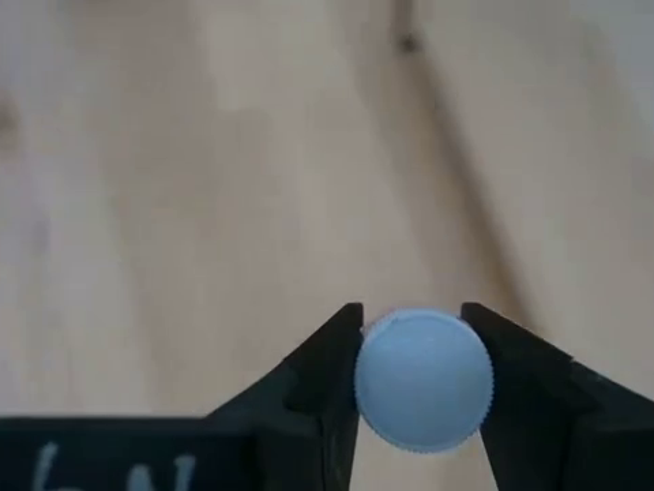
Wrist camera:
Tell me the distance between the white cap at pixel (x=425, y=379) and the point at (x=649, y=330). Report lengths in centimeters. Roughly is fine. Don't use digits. Twenty-one centimetres
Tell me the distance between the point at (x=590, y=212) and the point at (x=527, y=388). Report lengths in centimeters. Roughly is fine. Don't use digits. Twenty-one centimetres
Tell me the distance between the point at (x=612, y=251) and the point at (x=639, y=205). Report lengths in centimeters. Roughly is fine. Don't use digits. Three centimetres
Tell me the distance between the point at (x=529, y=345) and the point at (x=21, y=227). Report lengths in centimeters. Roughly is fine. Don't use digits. Thirty-five centimetres
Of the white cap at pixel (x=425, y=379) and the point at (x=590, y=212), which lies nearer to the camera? The white cap at pixel (x=425, y=379)
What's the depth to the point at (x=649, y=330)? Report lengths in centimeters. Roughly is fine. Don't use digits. Twenty-two centimetres
